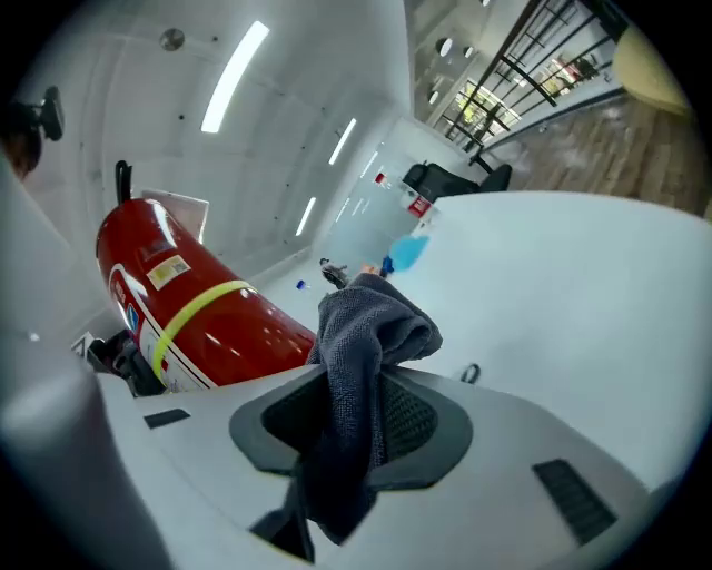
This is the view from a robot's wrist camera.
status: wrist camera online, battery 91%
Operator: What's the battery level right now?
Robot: The battery is at 91%.
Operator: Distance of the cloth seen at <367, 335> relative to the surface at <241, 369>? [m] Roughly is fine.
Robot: Approximately 0.1 m
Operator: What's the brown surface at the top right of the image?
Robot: Wood-look flooring
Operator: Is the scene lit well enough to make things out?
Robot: Yes, it's brightly lit
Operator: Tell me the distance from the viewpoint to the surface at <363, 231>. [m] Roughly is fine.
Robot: Approximately 5.2 m
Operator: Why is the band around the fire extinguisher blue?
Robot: It isn't, it's yellow
